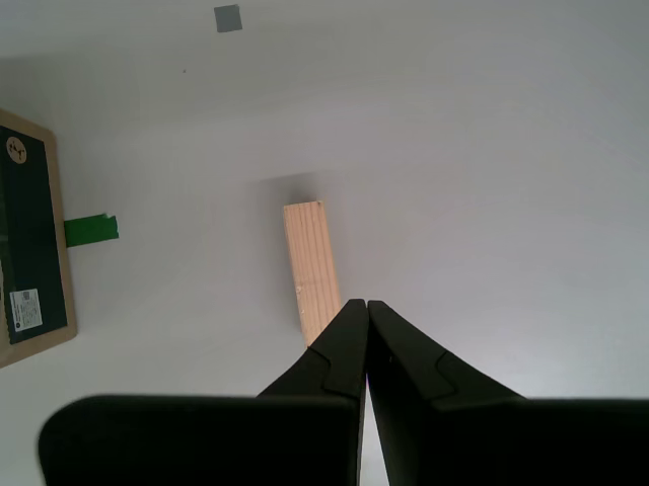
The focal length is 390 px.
<question>What's the length of the vector from pixel 130,139 to pixel 369,174 (inches)? Format: JSON</question>
<answer>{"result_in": 9.4}</answer>
<question>Pixel 104,137 from pixel 265,286, distance (inches)? Format: JSON</question>
<answer>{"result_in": 8.4}</answer>
<question>For the log: distance between pixel 89,459 and pixel 175,231 (inches)? Format: JSON</question>
<answer>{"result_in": 14.5}</answer>
